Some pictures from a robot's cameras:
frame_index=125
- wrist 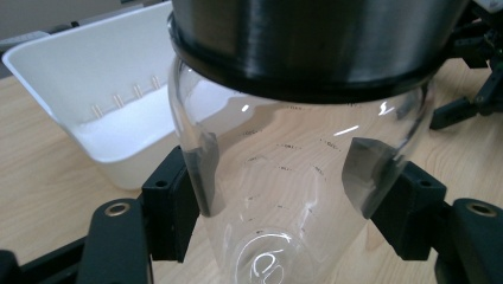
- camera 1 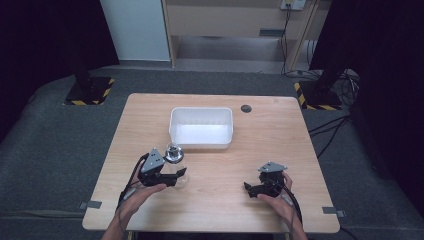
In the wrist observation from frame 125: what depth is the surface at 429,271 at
7.0 in

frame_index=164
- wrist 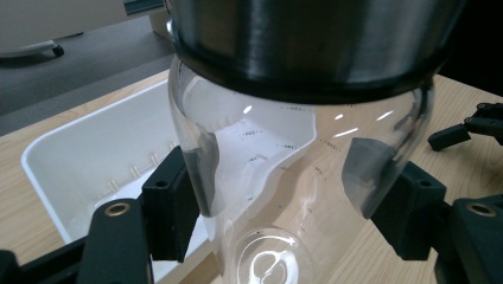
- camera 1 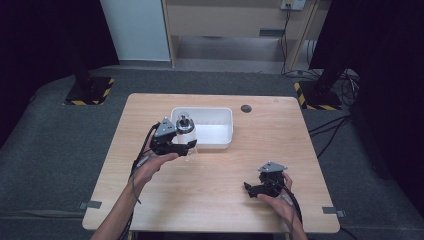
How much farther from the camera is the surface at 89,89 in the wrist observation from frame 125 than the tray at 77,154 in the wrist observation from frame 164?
1.6 in

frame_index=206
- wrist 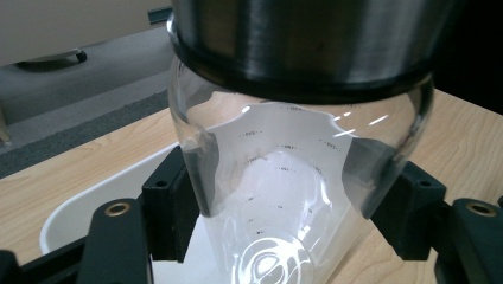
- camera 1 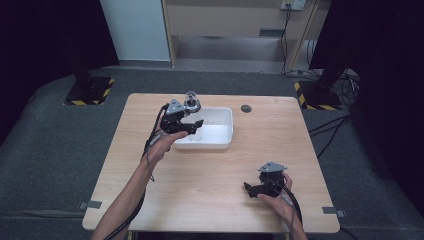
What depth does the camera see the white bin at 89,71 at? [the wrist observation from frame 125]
10.3 in

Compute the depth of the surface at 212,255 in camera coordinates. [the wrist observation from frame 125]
7.3 in

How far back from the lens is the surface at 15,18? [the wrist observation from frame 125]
43.7 in

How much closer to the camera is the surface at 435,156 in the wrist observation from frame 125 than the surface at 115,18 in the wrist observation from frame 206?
38.5 in

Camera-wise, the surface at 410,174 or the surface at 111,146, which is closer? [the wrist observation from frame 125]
the surface at 410,174

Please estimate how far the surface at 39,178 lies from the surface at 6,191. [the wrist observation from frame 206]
1.3 in

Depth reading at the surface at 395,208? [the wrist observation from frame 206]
3.1 in

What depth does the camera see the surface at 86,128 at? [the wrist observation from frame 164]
8.8 in

